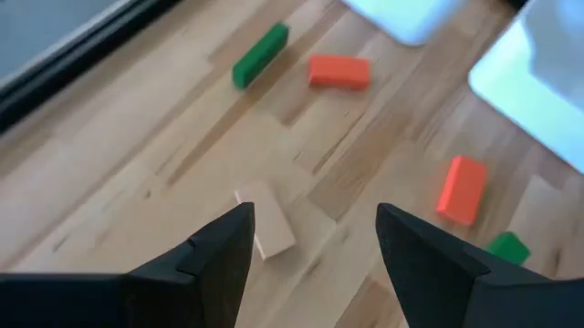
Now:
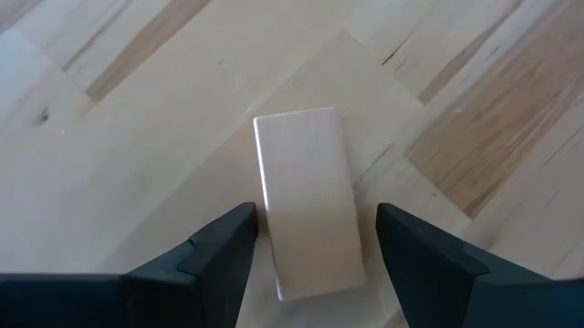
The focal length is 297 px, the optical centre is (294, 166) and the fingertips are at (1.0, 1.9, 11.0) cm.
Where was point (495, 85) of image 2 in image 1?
[343, 165]
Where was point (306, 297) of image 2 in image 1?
[273, 256]
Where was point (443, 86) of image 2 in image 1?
[321, 167]
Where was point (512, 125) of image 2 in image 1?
[353, 181]
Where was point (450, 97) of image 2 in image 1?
[325, 172]
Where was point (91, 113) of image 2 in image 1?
[168, 191]
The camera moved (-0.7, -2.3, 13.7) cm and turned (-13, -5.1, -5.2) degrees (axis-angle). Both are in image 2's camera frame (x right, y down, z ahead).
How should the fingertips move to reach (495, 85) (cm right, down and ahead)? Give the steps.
Same point in image 1: (343, 165)
Lens distortion: small
With the camera's turn undone = (343, 165) rotated by (13, 5.1, 5.2) degrees = (375, 102)
Disparity in x = 375 - 495 = -120 px
Pixels from centre = 375 - 294 = 81 px
Depth = (focal length * move right - pixels from centre * move ahead) / disparity = (297 * (-0.7) - 81 * 13.7) / (-120) = (-207.9 - 1109.7) / (-120) = -1317.6 / (-120) = 11.0 cm
Right of the camera: about 7.6 cm
Down from the camera: about -3.1 cm
From the fingertips = (right, down, depth) - fingertips = (7.6, -3.1, 11.0) - (1.0, 1.9, 11.0) = (6.6, -5.0, 0.0) cm
If I closed now, would that point be between the fingertips? no
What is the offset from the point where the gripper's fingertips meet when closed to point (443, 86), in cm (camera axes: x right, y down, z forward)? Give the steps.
Same point in image 1: (321, 167)
Lens distortion: small
With the camera's turn undone = (321, 167) rotated by (13, 5.1, 5.2) degrees = (352, 102)
Disparity in x = 352 - 443 = -91 px
Pixels from centre = 352 - 294 = 58 px
Depth = (focal length * move right - pixels from centre * move ahead) / disparity = (297 * (-0.7) - 58 * 13.7) / (-91) = (-207.9 - 794.6) / (-91) = -1002.5 / (-91) = 11.0 cm
Right of the camera = (x - centre x) * depth / focal length = (443 - 294) * 11.0 / 297 = 5.5 cm
Down from the camera = (y - centre y) * depth / focal length = (86 - 166) * 11.0 / 297 = -3.0 cm
From the fingertips = (right, down, depth) - fingertips = (5.5, -3.0, 11.0) - (1.0, 1.9, 11.0) = (4.5, -4.9, 0.0) cm
If I closed now, would that point be between the fingertips? no
